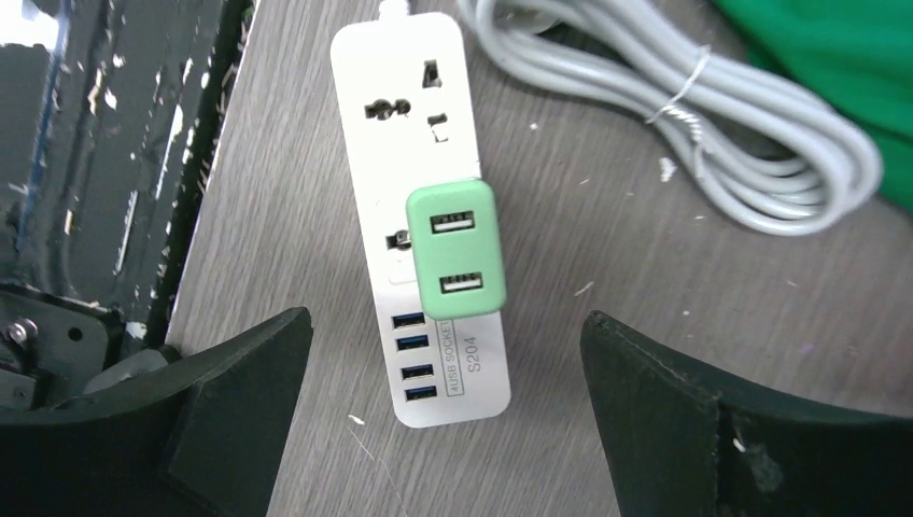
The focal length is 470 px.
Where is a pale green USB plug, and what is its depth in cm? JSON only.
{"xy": [451, 214], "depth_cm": 13.3}
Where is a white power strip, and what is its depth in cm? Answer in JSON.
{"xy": [397, 56], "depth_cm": 16.8}
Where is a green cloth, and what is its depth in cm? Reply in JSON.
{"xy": [834, 43], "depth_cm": 16.4}
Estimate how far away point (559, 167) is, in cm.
20.6
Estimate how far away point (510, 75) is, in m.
0.199
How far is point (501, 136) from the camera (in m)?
0.203
